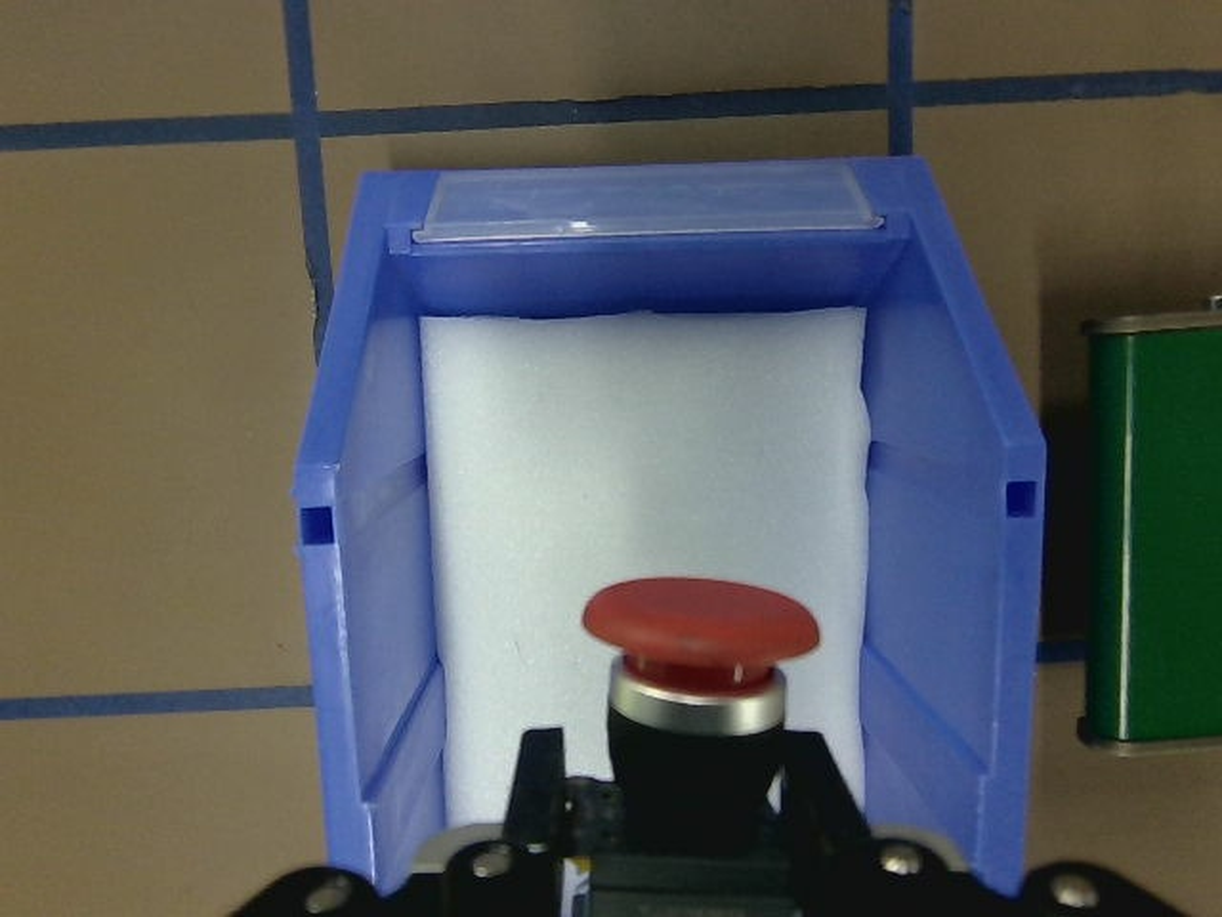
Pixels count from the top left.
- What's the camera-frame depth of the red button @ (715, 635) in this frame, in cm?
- 13.1 cm
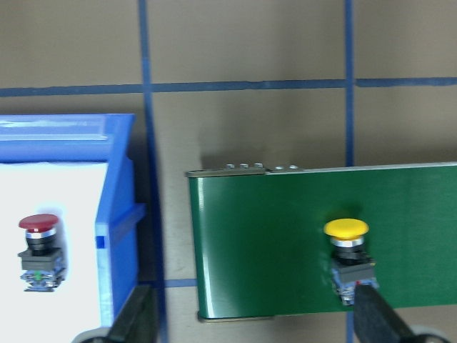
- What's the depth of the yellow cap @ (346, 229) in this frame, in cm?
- 32.9 cm
